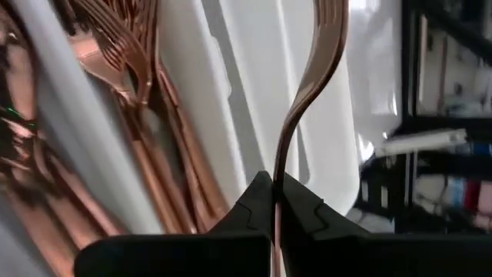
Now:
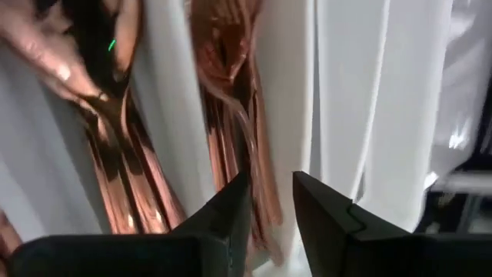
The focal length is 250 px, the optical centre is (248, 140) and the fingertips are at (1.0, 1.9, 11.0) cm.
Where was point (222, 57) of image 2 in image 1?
[131, 76]
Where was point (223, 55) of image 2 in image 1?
[132, 74]
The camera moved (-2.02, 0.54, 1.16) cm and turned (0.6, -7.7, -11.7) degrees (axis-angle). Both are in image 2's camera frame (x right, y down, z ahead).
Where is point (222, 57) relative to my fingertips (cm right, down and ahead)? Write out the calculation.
Same point in image 1: (131, 76)
Lens distortion: small
Without the rotation = (131, 76) rotated by (-0.6, 7.7, 11.7) degrees = (184, 64)
Disparity in x = 184 - 222 = -38 px
Pixels from centre = 184 - 248 = -64 px
Depth = (focal length · move right - pixels from centre · move ahead) / disparity = (250 · (-2.02) - (-64) · 1.16) / (-38) = (-505 - (-74.24)) / (-38) = -430.76 / (-38) = 11.3 cm
Right of the camera = (x - centre x) · depth / focal length = (222 - 248) · 11.3 / 250 = -1.2 cm
Down from the camera = (y - centre y) · depth / focal length = (57 - 140) · 11.3 / 250 = -3.8 cm
Offset = (right, down, depth) - fingertips = (-1.2, -3.8, 11.3) - (1.0, 1.9, 11.0) = (-2.2, -5.7, 0.3) cm
Between the fingers? no
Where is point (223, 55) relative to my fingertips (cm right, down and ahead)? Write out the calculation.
Same point in image 1: (132, 74)
Lens distortion: small
Without the rotation = (132, 74) rotated by (-0.6, 7.7, 11.7) degrees = (185, 62)
Disparity in x = 185 - 223 = -38 px
Pixels from centre = 185 - 248 = -63 px
Depth = (focal length · move right - pixels from centre · move ahead) / disparity = (250 · (-2.02) - (-63) · 1.16) / (-38) = (-505 - (-73.08)) / (-38) = -431.92 / (-38) = 11.4 cm
Right of the camera = (x - centre x) · depth / focal length = (223 - 248) · 11.4 / 250 = -1.1 cm
Down from the camera = (y - centre y) · depth / focal length = (55 - 140) · 11.4 / 250 = -3.9 cm
Offset = (right, down, depth) - fingertips = (-1.1, -3.9, 11.4) - (1.0, 1.9, 11.0) = (-2.1, -5.8, 0.4) cm
Between the fingers? no
